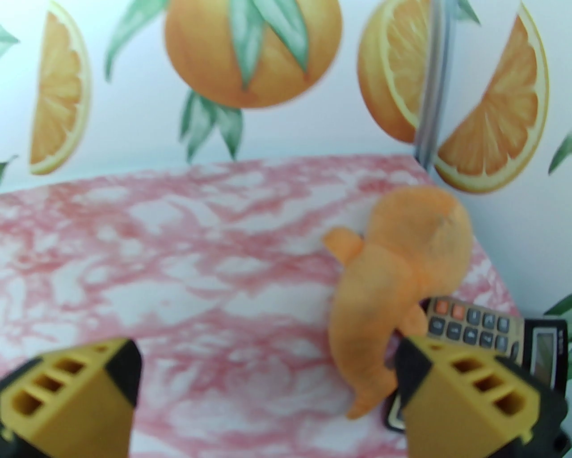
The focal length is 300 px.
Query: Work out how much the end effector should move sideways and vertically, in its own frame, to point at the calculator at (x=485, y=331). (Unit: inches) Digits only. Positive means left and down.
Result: [-7.9, 4.1]
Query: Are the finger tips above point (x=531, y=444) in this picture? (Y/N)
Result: Y
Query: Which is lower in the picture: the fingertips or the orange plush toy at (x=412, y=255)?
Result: the fingertips
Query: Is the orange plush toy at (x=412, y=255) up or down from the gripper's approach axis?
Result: down
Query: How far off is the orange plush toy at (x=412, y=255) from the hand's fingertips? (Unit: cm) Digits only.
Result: 17.3
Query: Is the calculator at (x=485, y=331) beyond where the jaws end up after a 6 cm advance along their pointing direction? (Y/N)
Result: Y
